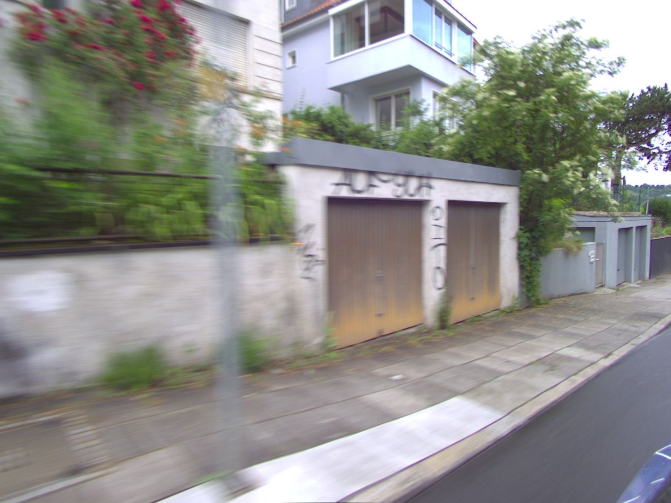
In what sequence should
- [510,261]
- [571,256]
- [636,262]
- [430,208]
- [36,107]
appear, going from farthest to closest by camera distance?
1. [636,262]
2. [571,256]
3. [510,261]
4. [430,208]
5. [36,107]

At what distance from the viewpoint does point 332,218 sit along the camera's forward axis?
5.45 m

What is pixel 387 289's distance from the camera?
6263mm

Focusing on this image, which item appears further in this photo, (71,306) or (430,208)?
(430,208)

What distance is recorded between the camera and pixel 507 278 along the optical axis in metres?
8.76

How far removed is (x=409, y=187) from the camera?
20.6 feet

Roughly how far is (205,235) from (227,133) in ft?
8.29

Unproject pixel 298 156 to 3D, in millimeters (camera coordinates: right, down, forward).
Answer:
(-428, -1065, 4817)

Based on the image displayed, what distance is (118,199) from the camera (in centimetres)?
401

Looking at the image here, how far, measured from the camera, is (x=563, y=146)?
892cm

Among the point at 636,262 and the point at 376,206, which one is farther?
the point at 636,262

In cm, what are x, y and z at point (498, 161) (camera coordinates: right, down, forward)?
(365, -194, 930)

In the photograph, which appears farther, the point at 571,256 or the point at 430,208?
the point at 571,256

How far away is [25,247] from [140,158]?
46.6 inches

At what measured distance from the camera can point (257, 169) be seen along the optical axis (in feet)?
15.6

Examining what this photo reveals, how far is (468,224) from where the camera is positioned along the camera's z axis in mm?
7770

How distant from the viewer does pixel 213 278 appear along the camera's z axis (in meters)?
4.28

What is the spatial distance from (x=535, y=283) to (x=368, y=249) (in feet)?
17.5

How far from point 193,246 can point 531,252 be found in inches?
293

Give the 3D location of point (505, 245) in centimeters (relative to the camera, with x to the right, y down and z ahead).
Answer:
(356, -12, 874)

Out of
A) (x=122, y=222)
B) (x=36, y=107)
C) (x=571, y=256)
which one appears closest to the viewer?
(x=36, y=107)

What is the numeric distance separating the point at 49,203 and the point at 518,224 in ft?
27.2

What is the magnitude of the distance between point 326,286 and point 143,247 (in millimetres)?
2311
